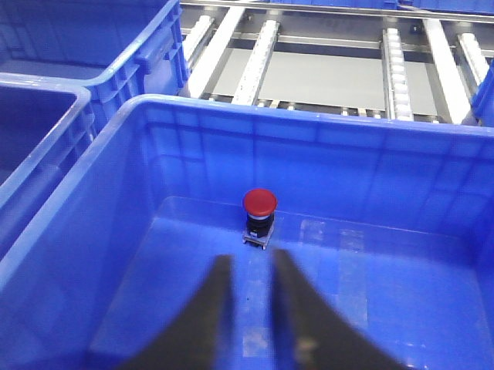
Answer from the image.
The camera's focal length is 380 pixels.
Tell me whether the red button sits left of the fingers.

nope

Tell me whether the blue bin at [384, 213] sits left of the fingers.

nope

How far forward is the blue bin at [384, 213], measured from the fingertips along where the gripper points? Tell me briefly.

About 32.9 centimetres along the axis.

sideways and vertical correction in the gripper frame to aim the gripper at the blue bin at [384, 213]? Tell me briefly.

Move 16.8 centimetres to the right and 13.9 centimetres down.

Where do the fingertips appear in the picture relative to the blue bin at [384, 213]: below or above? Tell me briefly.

In the picture, the fingertips are below the blue bin at [384, 213].

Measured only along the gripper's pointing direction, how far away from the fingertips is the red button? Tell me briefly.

Estimated 29.5 centimetres.

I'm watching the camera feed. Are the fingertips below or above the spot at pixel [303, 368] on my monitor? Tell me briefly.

In the image, the fingertips are above the spot at pixel [303, 368].

